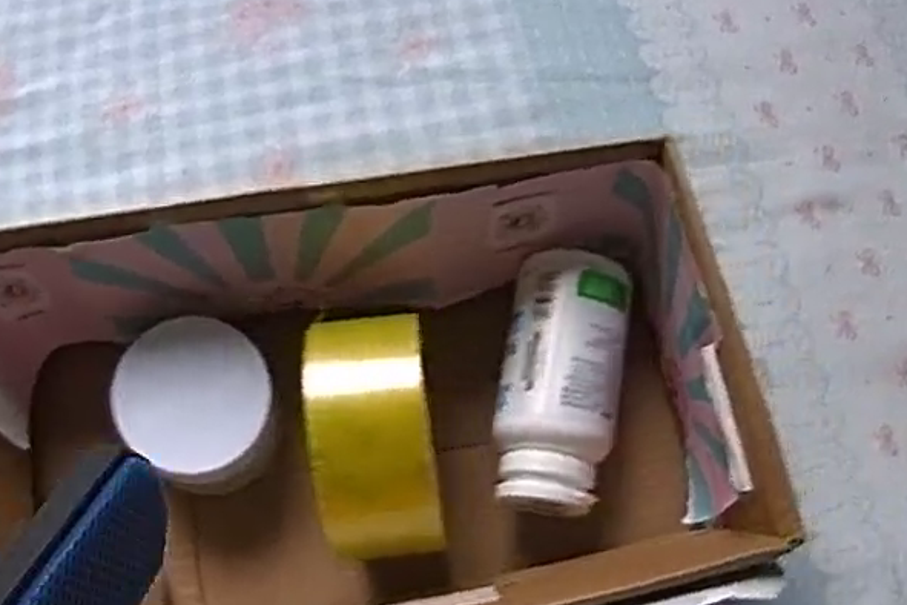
To make the white pill bottle near 560,372 bump the yellow tape roll by a sideways shove, should the shove go leftward or rightward, as the camera sees it?
Answer:
leftward
To widen the gap between the white-lidded jar and the white pill bottle near 560,372 by moving only the white-lidded jar, should it be shoved right or left in the image?
Answer:
left
Sliding the white-lidded jar straight sideways out of the frame, which way is the shorter trip, right or left?
Answer:
left
